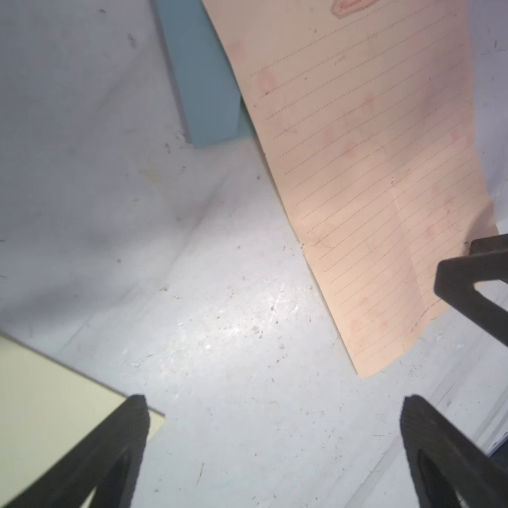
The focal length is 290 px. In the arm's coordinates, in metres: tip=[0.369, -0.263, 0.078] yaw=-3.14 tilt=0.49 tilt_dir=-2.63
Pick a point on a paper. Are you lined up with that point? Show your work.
Paper: at (363, 176)
Going straight down, the gripper lands at: (232, 329)
Error right in the image ≈ 0.077 m
Error up in the image ≈ 0.072 m
Image right, in the arm's axes = (cos(yaw), sin(yaw)) = (cos(-3.14), sin(-3.14)) = (-1.000, -0.002)
Image up, in the arm's axes = (-sin(yaw), cos(yaw)) = (0.002, -1.000)
Move = error right × image right + error up × image up = 0.077 × (-1.000, -0.002) + 0.072 × (0.002, -1.000) = (-0.077, -0.072) m
Target = tip + move = (0.369, -0.263) + (-0.077, -0.072) = (0.292, -0.335) m
Length of the move = √((-0.077)² + (-0.072)²) = 0.105 m
Lined up (within 0.02 m)? 0.105 ≥ 0.02, so no
